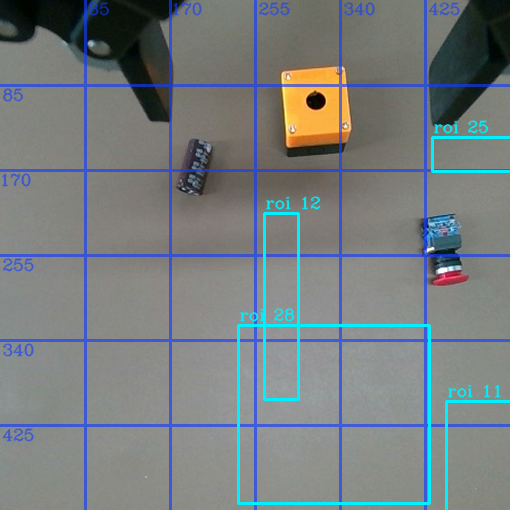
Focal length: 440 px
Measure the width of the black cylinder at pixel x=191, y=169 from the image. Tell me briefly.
Approximately 3.3cm.
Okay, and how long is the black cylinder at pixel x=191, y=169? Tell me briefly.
Estimated 6.6cm.
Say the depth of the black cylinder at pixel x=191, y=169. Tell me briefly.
Close to 52.2cm.
